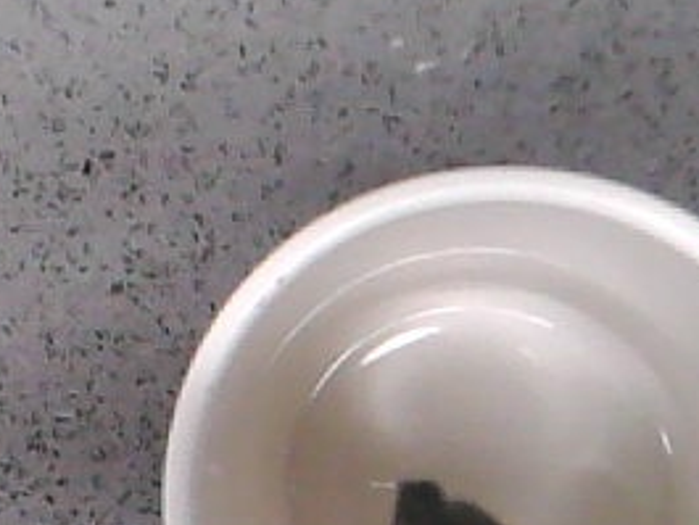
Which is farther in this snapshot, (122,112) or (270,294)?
(122,112)

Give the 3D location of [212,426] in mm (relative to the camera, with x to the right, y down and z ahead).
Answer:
(-20, 24, 191)

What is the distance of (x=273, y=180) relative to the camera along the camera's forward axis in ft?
0.918

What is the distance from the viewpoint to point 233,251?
0.912 ft

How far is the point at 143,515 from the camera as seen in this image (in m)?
0.269

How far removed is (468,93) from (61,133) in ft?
0.291

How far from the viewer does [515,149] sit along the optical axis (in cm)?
27.8

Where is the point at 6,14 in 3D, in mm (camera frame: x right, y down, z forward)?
(-78, -57, 288)

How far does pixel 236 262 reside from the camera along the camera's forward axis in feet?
0.911

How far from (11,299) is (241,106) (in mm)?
66

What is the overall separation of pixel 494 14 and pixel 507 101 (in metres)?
0.019

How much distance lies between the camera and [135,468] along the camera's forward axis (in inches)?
10.66

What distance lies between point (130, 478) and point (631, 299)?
4.35 inches

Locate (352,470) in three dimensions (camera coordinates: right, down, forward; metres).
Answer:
(0.000, 0.043, 0.269)

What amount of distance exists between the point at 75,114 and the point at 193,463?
122mm

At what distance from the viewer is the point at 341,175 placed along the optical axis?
279 millimetres

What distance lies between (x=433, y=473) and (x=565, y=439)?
2.7 centimetres

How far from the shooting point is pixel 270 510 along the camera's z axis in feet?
0.861

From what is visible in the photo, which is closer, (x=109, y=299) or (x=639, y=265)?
(x=639, y=265)

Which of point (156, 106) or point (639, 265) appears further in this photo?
point (156, 106)

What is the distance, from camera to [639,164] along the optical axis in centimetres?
27.7
